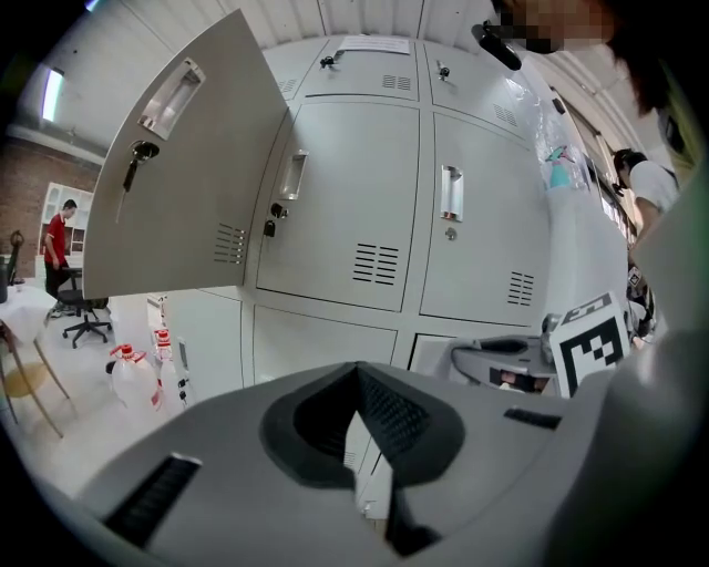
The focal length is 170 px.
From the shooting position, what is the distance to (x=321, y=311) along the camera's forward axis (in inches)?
10.62

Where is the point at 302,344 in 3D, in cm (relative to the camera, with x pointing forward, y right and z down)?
(27.4, -9.2, 10.8)

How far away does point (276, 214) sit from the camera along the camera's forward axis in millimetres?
248

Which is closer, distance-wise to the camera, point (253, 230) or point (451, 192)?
point (451, 192)

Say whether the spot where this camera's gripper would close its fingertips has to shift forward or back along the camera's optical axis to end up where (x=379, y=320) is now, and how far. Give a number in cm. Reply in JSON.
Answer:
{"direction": "forward", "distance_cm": 15.4}

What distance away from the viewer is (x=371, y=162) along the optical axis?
0.256 metres

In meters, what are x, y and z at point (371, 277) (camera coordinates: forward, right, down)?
(0.263, 0.025, -0.009)

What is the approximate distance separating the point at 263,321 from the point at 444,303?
0.319 m

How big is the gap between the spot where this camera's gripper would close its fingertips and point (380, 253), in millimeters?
184

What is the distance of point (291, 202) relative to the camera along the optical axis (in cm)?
26.9

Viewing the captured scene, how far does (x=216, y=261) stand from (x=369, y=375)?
0.266m

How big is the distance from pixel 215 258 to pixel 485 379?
38.9 cm

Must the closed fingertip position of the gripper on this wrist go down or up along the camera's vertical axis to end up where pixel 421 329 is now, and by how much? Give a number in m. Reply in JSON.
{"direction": "down", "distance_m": 0.024}

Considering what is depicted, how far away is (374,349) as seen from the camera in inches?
10.44

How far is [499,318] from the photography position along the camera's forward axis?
9.79 inches

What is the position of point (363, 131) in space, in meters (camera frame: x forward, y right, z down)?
(0.254, 0.015, -0.291)

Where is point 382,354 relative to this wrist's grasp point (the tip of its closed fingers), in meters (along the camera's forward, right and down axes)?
(0.155, 0.037, 0.068)

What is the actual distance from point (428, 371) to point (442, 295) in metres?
0.127

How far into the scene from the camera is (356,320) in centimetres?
26.6

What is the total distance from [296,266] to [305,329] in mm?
109

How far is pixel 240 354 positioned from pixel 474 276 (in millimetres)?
466

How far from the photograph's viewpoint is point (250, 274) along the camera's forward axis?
278 millimetres

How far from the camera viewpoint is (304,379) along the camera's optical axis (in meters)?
0.082
